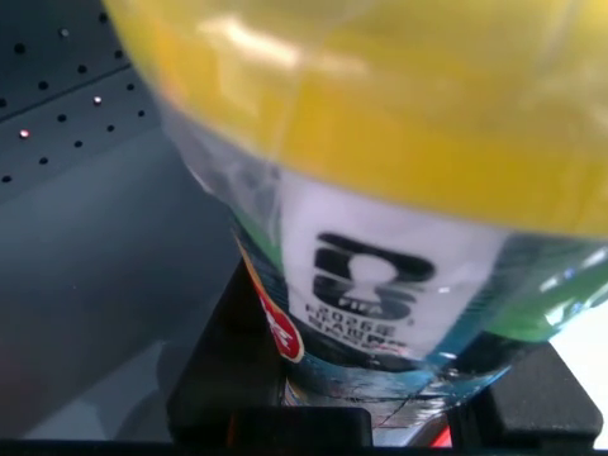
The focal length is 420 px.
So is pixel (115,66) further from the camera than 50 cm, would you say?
No
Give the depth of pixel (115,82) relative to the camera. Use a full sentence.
The camera depth at pixel (115,82) is 29.2 cm.
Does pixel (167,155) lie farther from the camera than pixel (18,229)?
Yes
